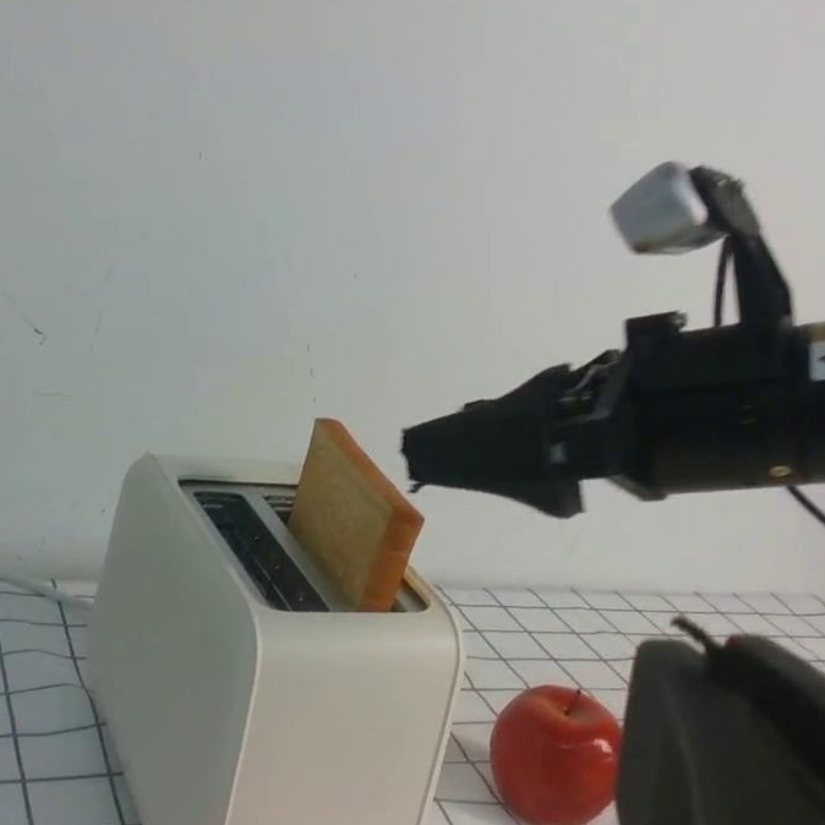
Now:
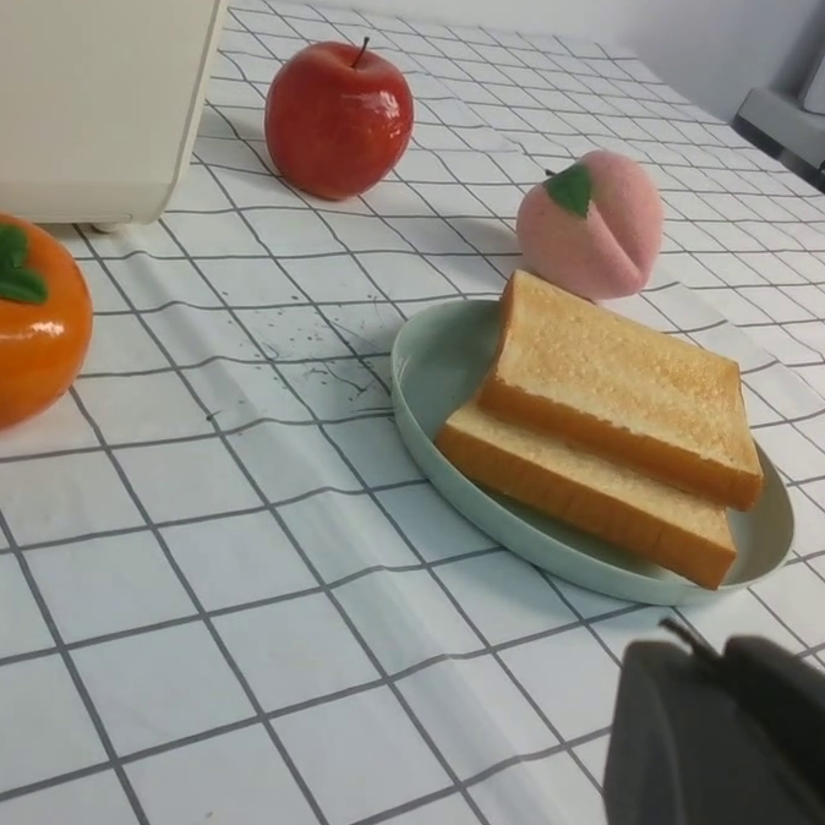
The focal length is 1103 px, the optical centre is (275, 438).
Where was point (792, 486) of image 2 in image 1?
out of view
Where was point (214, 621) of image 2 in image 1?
out of view
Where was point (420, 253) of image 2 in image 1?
out of view
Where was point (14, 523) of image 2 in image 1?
out of view
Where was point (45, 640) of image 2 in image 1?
out of view
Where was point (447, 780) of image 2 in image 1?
out of view
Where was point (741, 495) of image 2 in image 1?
out of view
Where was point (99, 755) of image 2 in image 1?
out of view
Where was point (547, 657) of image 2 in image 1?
out of view
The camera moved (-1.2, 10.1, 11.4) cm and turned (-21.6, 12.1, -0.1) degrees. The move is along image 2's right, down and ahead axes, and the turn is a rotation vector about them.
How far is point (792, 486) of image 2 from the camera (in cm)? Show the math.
Same point in image 1: out of view, so can't triangulate
Depth ≈ 53.7 cm
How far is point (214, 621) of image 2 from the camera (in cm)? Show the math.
Same point in image 1: out of view, so can't triangulate
Depth ≈ 34.6 cm
